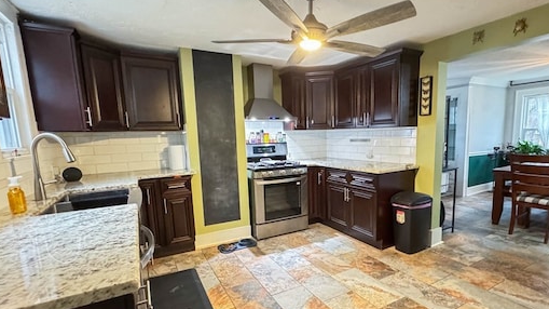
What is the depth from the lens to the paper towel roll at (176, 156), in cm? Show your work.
Opposite edges: (176, 144), (176, 170)
Actual size across the line of sight ~ 31.4 cm
Apparent size = 170 - 144 = 26 px
Focal length ~ 280 px
Depth = focal length * actual size / apparent size = 280 * 31.4 / 26 = 338.2 cm
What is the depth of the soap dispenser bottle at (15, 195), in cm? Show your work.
Opposite edges: (13, 176), (19, 214)
Actual size across the line of sight ~ 21.6 cm
Apparent size = sqrt((19 - 13)**2 + (214 - 176)**2) = 38 px
Depth = focal length * actual size / apparent size = 280 * 21.6 / 38 = 159.2 cm
